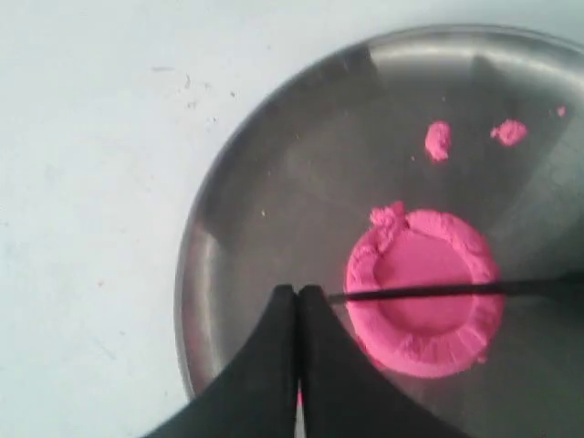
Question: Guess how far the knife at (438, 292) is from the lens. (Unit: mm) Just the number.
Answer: 192

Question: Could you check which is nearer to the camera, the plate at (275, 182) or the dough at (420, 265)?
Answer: dough

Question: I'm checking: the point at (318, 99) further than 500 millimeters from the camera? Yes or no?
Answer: no

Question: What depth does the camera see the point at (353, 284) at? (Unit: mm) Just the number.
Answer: 206

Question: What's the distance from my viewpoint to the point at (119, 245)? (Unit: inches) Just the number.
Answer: 10.2

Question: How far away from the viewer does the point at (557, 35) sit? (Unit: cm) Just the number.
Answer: 25.6

